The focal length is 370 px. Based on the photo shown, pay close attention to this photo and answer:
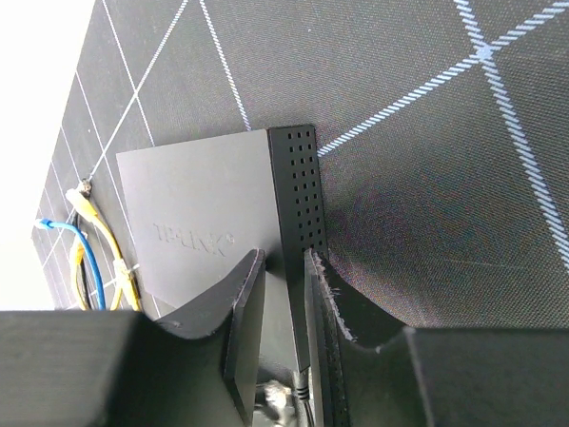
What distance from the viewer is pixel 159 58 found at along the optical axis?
228 mm

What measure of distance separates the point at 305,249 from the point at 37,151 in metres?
0.525

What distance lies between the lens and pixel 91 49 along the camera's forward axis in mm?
308

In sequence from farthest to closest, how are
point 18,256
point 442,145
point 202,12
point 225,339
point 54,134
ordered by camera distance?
point 18,256 > point 54,134 > point 202,12 > point 442,145 > point 225,339

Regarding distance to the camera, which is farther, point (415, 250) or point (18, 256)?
point (18, 256)

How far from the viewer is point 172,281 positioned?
0.230m

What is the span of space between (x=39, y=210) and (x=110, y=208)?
40.5 cm

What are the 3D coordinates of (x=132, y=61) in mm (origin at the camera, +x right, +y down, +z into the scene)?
(-104, -105, 256)

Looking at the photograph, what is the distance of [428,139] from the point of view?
0.116m

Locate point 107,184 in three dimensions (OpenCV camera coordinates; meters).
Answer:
(-0.167, -0.027, 0.354)

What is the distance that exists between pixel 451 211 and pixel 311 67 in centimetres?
7.5

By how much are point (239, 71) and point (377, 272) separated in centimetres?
11.1

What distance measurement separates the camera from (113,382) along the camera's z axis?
0.032m

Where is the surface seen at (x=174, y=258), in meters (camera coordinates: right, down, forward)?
(-0.064, 0.026, 0.219)

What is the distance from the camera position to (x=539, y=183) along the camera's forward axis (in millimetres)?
96

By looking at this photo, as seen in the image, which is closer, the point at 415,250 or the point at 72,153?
the point at 415,250

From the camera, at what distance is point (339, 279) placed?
0.357ft

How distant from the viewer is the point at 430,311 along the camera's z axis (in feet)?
0.423

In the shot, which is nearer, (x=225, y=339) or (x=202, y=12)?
(x=225, y=339)

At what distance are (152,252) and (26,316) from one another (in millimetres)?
219

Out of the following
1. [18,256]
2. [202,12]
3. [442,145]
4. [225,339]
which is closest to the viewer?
[225,339]

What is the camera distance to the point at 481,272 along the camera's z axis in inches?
4.43

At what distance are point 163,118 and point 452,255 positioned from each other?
196 mm
